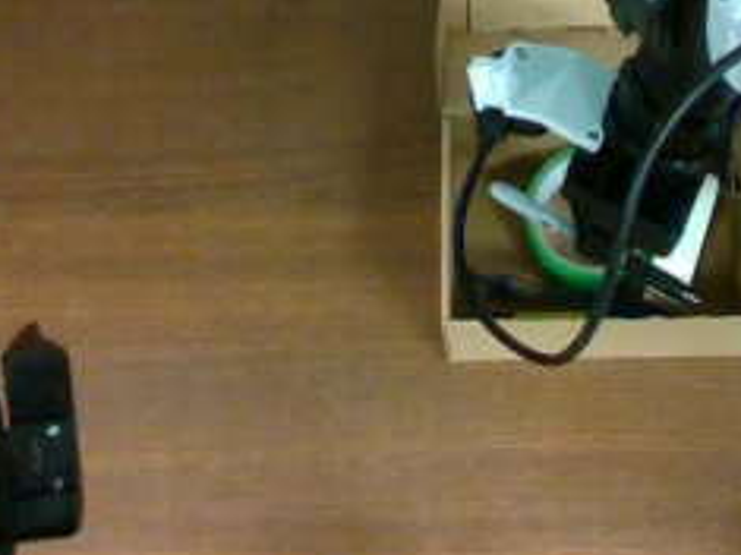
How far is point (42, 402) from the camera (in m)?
0.490
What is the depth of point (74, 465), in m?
0.494
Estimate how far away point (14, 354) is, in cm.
48.6
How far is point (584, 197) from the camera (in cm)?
70.3
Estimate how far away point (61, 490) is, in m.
0.496
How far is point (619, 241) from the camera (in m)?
0.779
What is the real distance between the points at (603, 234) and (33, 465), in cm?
38.0
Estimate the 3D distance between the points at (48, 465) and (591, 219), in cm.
35.6
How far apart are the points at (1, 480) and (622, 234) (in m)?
0.390
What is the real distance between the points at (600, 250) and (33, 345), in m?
0.361
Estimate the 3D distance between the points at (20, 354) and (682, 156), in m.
0.331
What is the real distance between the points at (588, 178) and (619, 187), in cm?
1.6
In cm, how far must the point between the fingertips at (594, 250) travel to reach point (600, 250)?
1.3
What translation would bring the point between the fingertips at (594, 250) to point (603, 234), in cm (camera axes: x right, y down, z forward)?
0.5, -0.9, -0.9
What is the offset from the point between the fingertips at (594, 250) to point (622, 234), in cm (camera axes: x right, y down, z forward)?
1.4, -1.1, -2.8
